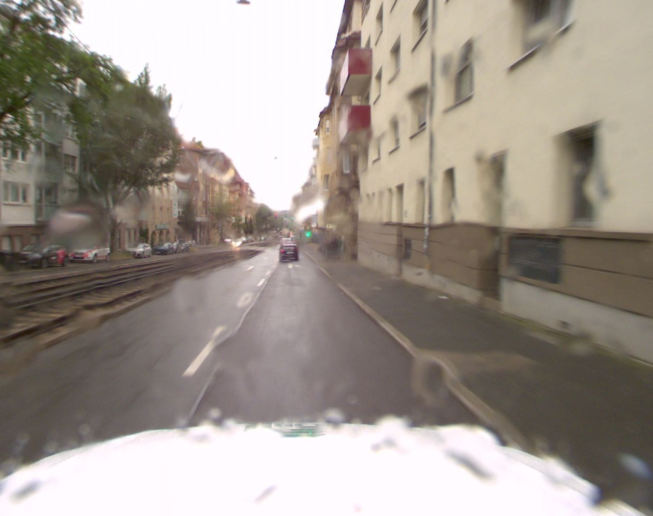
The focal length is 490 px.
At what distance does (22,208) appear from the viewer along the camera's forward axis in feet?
103

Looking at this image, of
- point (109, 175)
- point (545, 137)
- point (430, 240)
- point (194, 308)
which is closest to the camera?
point (545, 137)

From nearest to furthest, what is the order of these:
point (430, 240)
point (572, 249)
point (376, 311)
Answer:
1. point (572, 249)
2. point (376, 311)
3. point (430, 240)

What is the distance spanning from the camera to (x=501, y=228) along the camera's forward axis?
31.2 ft

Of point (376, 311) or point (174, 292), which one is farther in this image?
point (174, 292)

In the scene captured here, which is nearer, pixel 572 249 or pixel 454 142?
pixel 572 249

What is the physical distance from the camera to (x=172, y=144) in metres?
40.0

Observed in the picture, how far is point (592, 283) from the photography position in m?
6.77

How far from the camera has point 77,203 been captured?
40.0 meters

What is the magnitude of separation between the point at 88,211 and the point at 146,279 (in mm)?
25186

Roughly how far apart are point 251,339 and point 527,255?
16.0 ft

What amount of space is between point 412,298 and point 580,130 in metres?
5.87

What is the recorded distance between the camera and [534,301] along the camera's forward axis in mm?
8362

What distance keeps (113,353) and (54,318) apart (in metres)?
4.68

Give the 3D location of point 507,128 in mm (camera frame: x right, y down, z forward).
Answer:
(3306, -2390, 9333)

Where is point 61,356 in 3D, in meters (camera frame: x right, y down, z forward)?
(-3.65, 1.33, 6.38)

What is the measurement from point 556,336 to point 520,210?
247 centimetres

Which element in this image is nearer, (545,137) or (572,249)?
(572,249)

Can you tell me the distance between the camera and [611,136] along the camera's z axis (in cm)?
644

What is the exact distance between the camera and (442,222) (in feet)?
44.4

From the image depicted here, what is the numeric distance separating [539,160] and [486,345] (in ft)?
10.8

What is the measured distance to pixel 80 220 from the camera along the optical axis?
4083cm

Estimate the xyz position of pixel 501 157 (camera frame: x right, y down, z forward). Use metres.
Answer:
(3.37, -1.97, 9.89)
